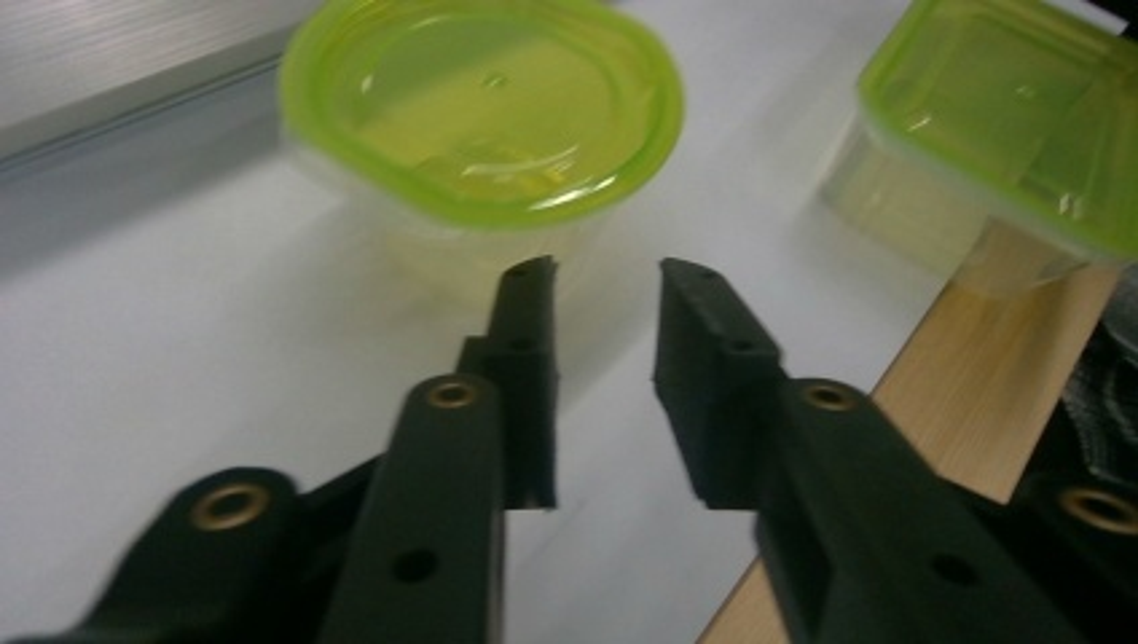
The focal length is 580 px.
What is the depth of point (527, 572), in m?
0.152
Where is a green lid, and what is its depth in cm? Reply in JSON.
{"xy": [495, 103], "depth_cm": 15.9}
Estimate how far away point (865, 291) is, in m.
0.226
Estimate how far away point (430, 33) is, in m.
0.169
